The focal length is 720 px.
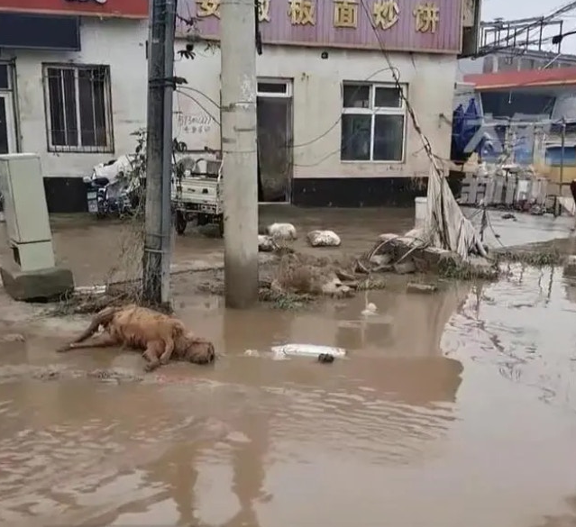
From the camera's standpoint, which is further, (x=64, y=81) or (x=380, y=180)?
(x=380, y=180)

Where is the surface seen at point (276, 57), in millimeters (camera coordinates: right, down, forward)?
(-237, -4176, 14560)

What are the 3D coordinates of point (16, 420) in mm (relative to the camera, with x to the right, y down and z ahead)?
(-1694, 980, 4492)

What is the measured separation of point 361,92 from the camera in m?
15.6

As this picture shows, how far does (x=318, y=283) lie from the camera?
311 inches

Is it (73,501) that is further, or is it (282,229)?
(282,229)

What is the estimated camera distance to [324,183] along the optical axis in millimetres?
15463

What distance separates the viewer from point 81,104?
44.6ft

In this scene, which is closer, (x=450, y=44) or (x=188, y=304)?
(x=188, y=304)

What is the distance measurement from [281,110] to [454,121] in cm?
478

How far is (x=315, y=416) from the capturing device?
466cm

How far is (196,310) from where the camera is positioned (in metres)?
7.18

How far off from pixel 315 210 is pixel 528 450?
36.8ft

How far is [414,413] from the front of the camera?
476cm

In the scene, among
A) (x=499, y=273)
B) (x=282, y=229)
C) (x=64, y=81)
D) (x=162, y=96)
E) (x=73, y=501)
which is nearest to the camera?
(x=73, y=501)

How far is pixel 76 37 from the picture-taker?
42.2 ft

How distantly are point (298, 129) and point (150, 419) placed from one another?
36.9ft

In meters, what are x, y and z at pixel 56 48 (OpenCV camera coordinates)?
(-4.10, -3.82, 12.75)

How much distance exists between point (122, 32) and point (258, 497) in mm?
11660

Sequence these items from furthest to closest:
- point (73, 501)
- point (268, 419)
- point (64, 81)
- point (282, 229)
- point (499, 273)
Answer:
point (64, 81)
point (282, 229)
point (499, 273)
point (268, 419)
point (73, 501)

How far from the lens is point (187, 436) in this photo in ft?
14.1

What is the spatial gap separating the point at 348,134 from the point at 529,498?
12605 mm

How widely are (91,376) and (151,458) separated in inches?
56.2
